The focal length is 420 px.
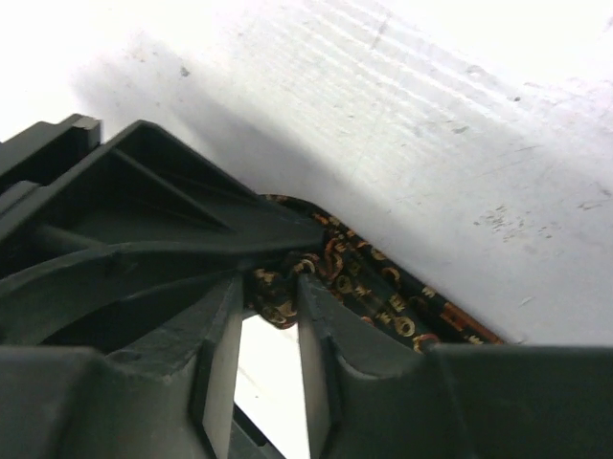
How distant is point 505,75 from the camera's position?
0.107 metres

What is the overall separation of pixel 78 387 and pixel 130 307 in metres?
0.110

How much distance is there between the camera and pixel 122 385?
4.1cm

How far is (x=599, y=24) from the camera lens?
0.303 ft

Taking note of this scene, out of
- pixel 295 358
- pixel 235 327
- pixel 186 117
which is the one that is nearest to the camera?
pixel 235 327

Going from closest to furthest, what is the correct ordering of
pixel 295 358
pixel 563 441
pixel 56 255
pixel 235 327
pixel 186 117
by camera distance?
pixel 563 441
pixel 56 255
pixel 235 327
pixel 186 117
pixel 295 358

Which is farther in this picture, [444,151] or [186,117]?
[186,117]

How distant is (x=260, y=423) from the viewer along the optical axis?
11.84 inches

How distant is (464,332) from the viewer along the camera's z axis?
144mm

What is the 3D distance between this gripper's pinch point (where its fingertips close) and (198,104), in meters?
0.089

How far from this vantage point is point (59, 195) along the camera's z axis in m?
0.107

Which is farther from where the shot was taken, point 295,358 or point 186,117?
point 295,358

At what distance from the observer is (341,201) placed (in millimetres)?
158

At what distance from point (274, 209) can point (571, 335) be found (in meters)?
0.103

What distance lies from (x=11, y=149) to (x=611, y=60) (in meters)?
0.157

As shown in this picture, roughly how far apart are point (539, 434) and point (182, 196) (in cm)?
12.6

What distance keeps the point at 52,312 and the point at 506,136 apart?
123 mm

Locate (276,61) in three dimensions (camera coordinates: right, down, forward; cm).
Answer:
(-1.1, -6.0, 14.7)

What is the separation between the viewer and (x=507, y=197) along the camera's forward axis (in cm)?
12.0

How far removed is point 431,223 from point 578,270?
0.137 ft

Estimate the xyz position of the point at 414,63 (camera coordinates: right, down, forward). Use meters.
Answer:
(0.030, -0.047, 0.119)

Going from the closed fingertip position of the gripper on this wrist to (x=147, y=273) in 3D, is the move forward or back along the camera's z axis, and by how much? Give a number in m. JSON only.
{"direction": "back", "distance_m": 0.031}

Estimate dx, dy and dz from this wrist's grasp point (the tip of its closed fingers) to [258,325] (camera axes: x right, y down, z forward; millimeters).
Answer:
(-15, 38, 91)

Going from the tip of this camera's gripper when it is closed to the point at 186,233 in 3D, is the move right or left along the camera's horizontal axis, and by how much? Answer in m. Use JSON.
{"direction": "left", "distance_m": 0.026}

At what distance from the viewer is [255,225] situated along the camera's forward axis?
0.490 ft

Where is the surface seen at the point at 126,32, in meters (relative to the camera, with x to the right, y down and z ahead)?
(-0.086, -0.094, 0.191)

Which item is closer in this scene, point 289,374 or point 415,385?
point 415,385
